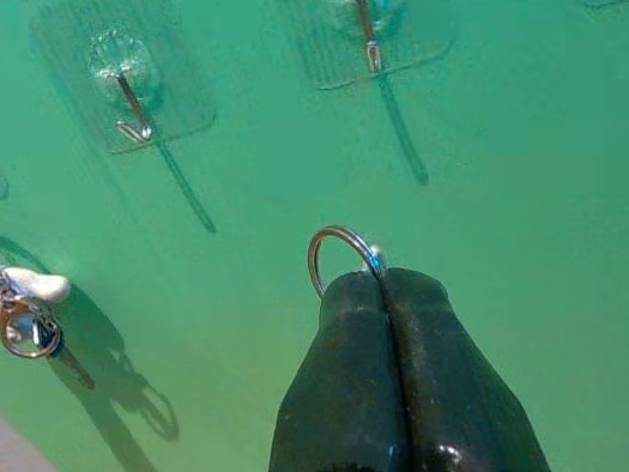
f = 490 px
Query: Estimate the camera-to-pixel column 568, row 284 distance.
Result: around 19.9 cm
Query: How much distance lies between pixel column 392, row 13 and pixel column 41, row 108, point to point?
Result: around 12.9 cm
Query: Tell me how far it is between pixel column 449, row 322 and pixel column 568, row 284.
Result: around 15.0 cm
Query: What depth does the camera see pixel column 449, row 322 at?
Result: around 7.6 cm
